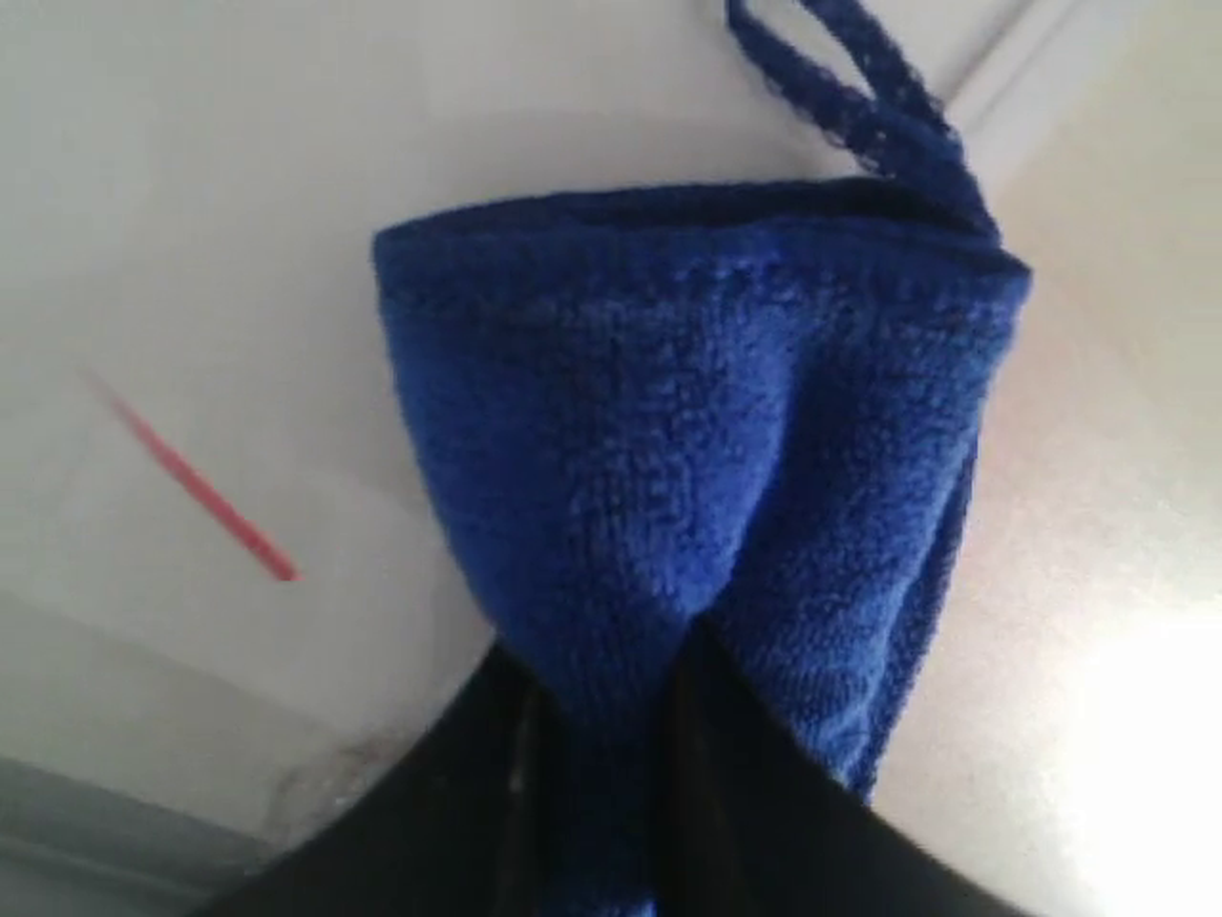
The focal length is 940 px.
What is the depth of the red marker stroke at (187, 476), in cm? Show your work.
Real span ≈ 3.7 cm
Edges: (88, 381), (293, 578)
Span in the image = √((293 - 88)² + (578 - 381)²) = 284 px
Distance from the camera = focal length × real span / span in the image = 940 × 3.7 / 284 = 12.2 cm
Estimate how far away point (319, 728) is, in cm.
14.3
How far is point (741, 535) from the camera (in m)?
0.098
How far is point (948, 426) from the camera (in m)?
0.101
